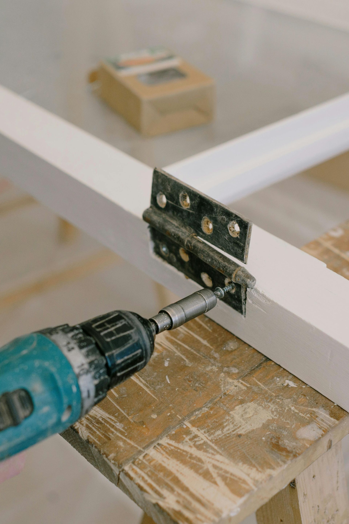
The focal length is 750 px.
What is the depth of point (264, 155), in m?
0.660
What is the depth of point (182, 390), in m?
0.537
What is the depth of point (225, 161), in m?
0.646
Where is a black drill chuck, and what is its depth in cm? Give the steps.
Position in the image: (122, 342)
Edges: (107, 313), (136, 372)
Size in pixels = √((136 − 107)² + (372 − 313)²) = 66 px
Physical size ≈ 4.2 cm
Depth = focal length × physical size ÷ size in pixels = 750 × 4.2 ÷ 66 = 47.7 cm
